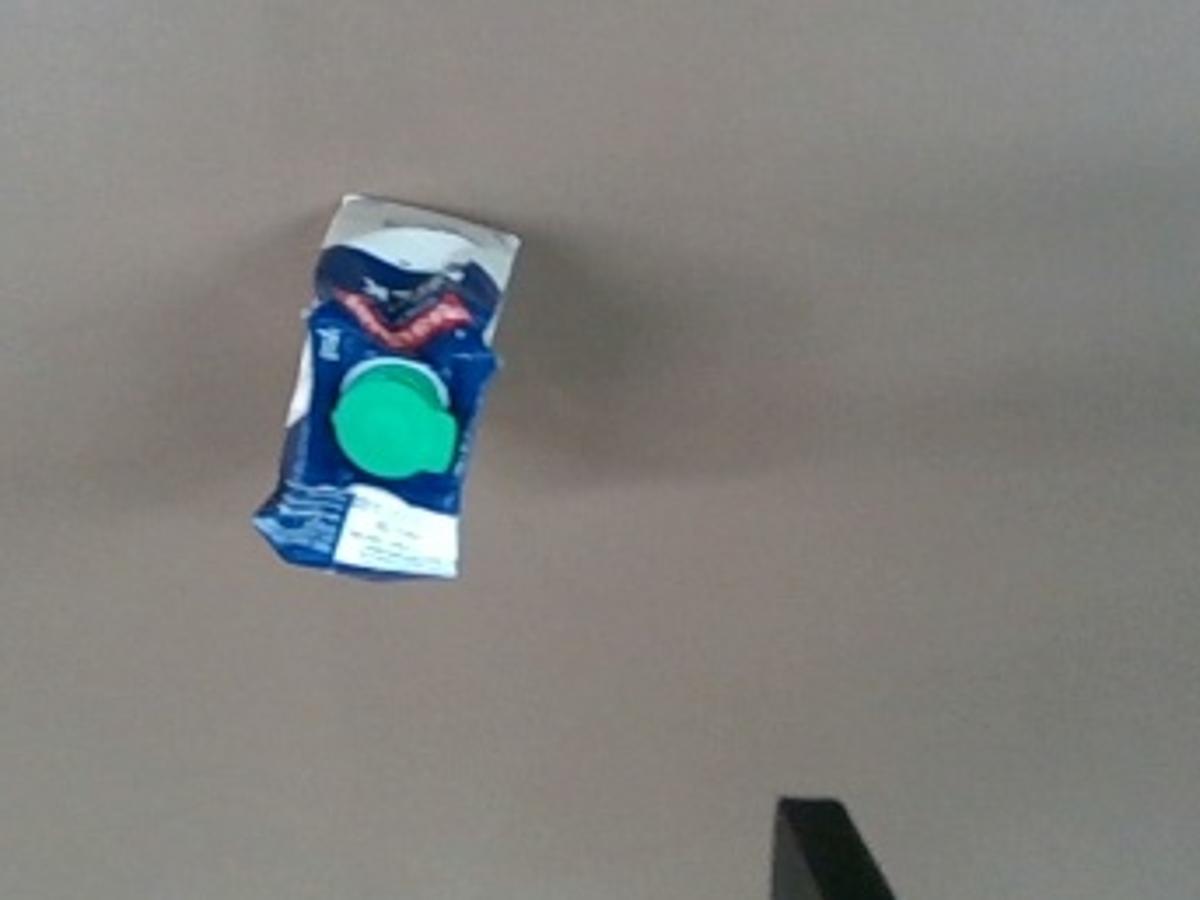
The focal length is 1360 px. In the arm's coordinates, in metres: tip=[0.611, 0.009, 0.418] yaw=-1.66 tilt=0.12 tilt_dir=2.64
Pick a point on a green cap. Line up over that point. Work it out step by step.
Green cap: pixel (393, 421)
Where the gripper would land: (470, 360)
Offset right in the image ≈ -0.021 m
Offset up in the image ≈ -0.014 m
Image right, in the arm's axes = (cos(yaw), sin(yaw)) = (cos(-1.66), sin(-1.66)) = (-0.089, -0.996)
Image up, in the arm's axes = (-sin(yaw), cos(yaw)) = (0.996, -0.089)
Move = offset right × image right + offset up × image up = -0.021 × (-0.089, -0.996) + (-0.014) × (0.996, -0.089) = (-0.012, 0.022) m
Target = tip + move = (0.611, 0.009) + (-0.012, 0.022) = (0.599, 0.031) m
Length of the move = √((-0.012)² + 0.022²) = 0.025 m
Lined up to begin with (within 0.02 m)? 0.025 ≥ 0.02, so no
